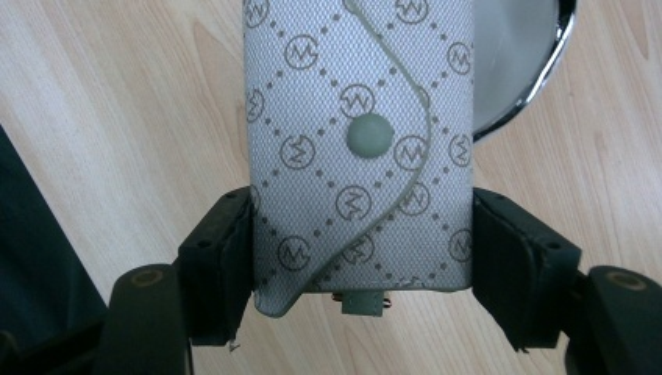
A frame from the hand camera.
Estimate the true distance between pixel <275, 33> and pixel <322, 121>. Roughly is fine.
2 cm.
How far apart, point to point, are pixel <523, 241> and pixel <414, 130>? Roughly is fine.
3 cm.
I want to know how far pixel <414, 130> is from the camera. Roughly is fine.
8 cm.
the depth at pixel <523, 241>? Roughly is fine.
7 cm.
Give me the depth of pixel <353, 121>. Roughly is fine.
8 cm.
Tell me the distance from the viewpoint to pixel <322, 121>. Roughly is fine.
8 cm.
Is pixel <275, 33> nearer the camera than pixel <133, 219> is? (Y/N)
Y.
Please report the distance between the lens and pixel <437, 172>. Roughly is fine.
8 cm.
